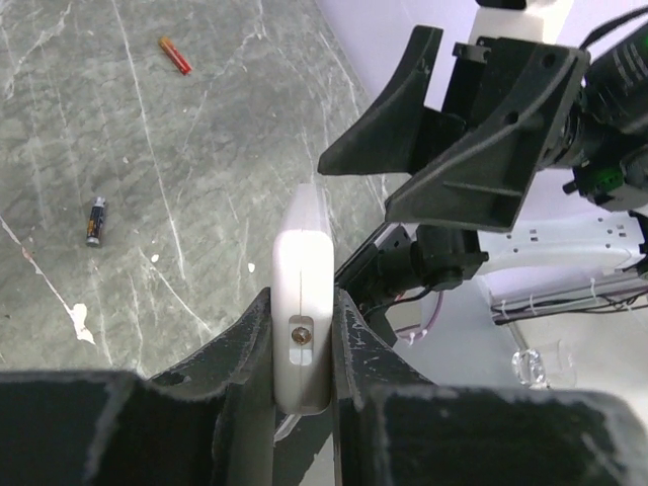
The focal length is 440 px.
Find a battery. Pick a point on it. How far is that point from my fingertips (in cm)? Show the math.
Where the fingertips would meet: pixel (308, 297), depth ~ 14.9 cm
Battery: pixel (96, 213), depth ~ 35.9 cm
Forward = object depth - fingertip depth = 35.9 - 14.9 = 21.0 cm
Right of the fingertips ~ -18.4 cm
Down from the fingertips ~ -4.4 cm
Straight-line distance = sqrt(forward**2 + right**2 + down**2) = sqrt(21.0**2 + (-18.4)**2 + (-4.4)**2) = 28.3 cm
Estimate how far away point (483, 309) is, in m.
0.846
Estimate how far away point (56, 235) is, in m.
0.339
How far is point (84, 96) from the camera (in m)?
0.389
